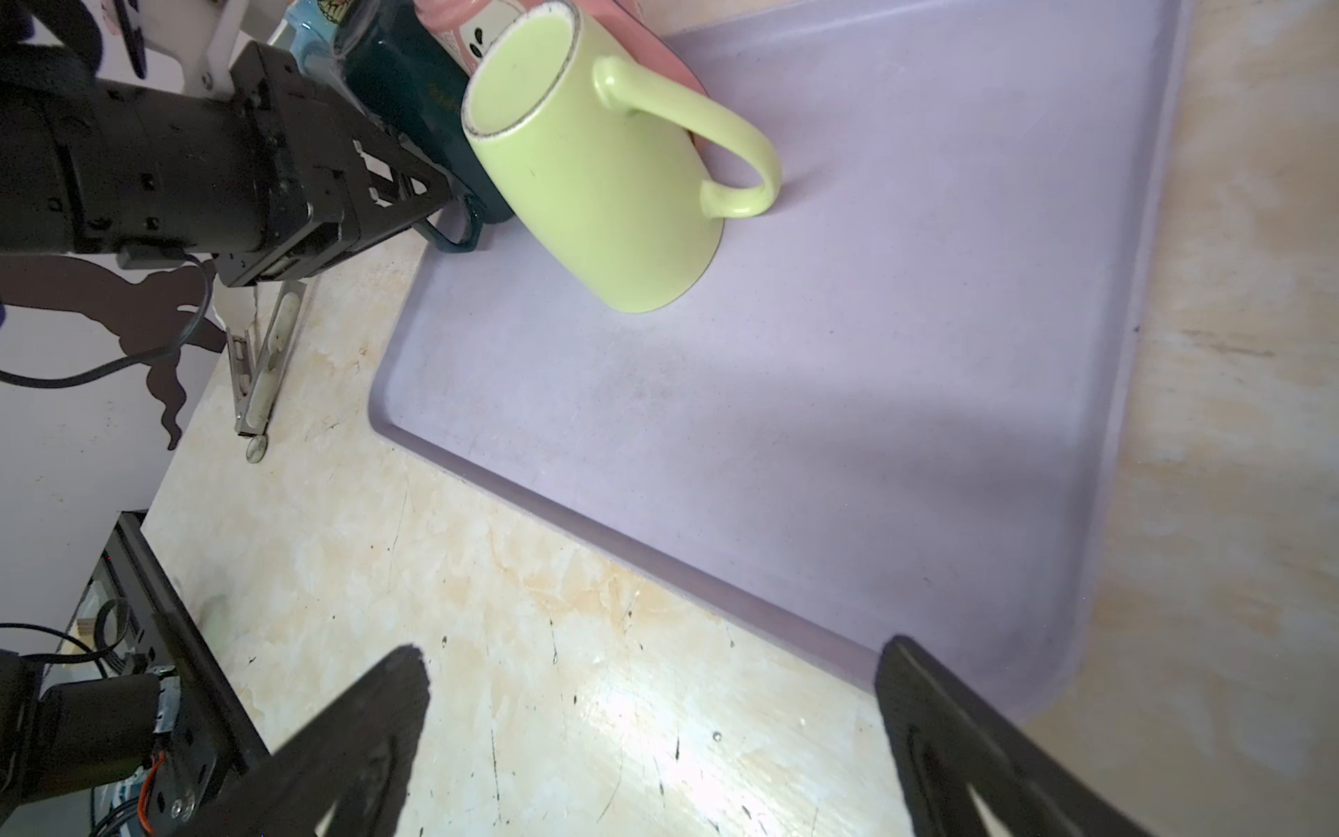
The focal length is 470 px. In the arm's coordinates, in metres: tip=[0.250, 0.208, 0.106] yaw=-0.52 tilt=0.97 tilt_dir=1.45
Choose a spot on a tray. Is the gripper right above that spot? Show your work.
Tray: at (834, 440)
Spot straight below the gripper: (773, 649)
Offset right in the picture ~ 0.028 m
Offset up in the picture ~ 0.068 m
Picture right, in the arm's axes = (cos(yaw), sin(yaw)) = (cos(-0.52), sin(-0.52)) = (0.868, -0.497)
Picture up, in the arm's axes = (-sin(yaw), cos(yaw)) = (0.497, 0.868)
Move = offset right * picture right + offset up * picture up = 0.028 * (0.868, -0.497) + 0.068 * (0.497, 0.868) = (0.058, 0.045) m
Target = tip + move = (0.250, 0.208) + (0.058, 0.045) = (0.308, 0.253) m
Distance to move = sqrt(0.058**2 + 0.045**2) = 0.073 m
Lined up (within 0.02 m)? 0.073 >= 0.02, so no
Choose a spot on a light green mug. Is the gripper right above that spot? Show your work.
Light green mug: at (574, 123)
Spot straight below the gripper: (773, 649)
Offset right in the picture ~ -0.032 m
Offset up in the picture ~ 0.159 m
Picture right, in the arm's axes = (cos(yaw), sin(yaw)) = (cos(-0.52), sin(-0.52)) = (0.868, -0.497)
Picture up, in the arm's axes = (-sin(yaw), cos(yaw)) = (0.497, 0.868)
Move = offset right * picture right + offset up * picture up = -0.032 * (0.868, -0.497) + 0.159 * (0.497, 0.868) = (0.051, 0.154) m
Target = tip + move = (0.250, 0.208) + (0.051, 0.154) = (0.301, 0.362) m
Distance to move = sqrt(0.051**2 + 0.154**2) = 0.162 m
Lined up (within 0.02 m)? 0.162 >= 0.02, so no
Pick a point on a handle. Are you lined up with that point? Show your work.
Handle: at (630, 88)
Spot straight below the gripper: (773, 649)
Offset right in the picture ~ -0.012 m
Offset up in the picture ~ 0.167 m
Picture right, in the arm's axes = (cos(yaw), sin(yaw)) = (cos(-0.52), sin(-0.52)) = (0.868, -0.497)
Picture up, in the arm's axes = (-sin(yaw), cos(yaw)) = (0.497, 0.868)
Move = offset right * picture right + offset up * picture up = -0.012 * (0.868, -0.497) + 0.167 * (0.497, 0.868) = (0.073, 0.151) m
Target = tip + move = (0.250, 0.208) + (0.073, 0.151) = (0.323, 0.359) m
Distance to move = sqrt(0.073**2 + 0.151**2) = 0.168 m
Lined up (within 0.02 m)? 0.168 >= 0.02, so no
